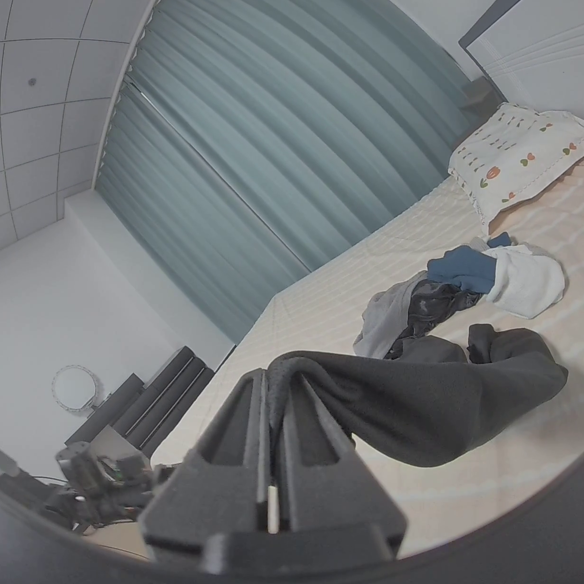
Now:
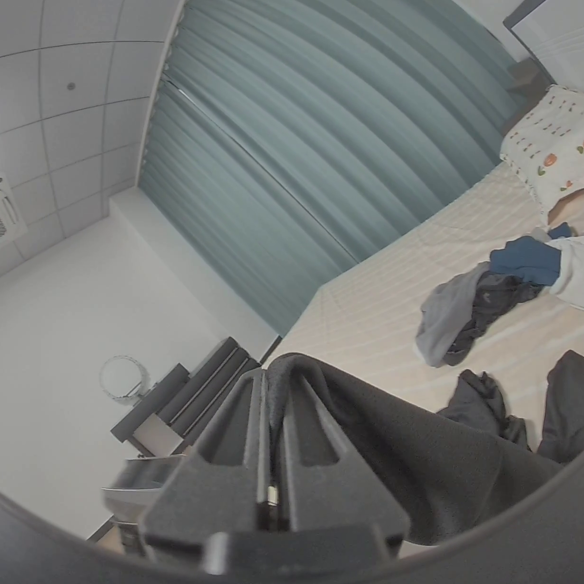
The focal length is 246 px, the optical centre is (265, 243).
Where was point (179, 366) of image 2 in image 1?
[133, 376]
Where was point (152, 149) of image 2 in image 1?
[110, 151]
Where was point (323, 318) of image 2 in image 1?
[273, 326]
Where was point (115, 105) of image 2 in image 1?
[76, 105]
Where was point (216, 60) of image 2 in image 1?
[179, 66]
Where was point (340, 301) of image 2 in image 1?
[290, 309]
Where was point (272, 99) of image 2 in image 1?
[231, 108]
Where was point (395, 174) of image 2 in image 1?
[348, 186]
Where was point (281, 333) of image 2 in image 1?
[235, 342]
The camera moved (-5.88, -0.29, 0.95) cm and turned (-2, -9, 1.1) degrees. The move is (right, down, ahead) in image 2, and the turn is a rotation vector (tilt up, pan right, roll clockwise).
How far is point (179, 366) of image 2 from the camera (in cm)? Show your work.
In image 1: (133, 376)
Lens distortion: too large to triangulate
Estimated depth: about 238.9 cm
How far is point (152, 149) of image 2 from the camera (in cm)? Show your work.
In image 1: (110, 151)
Lens distortion: too large to triangulate
Estimated depth: about 269.0 cm
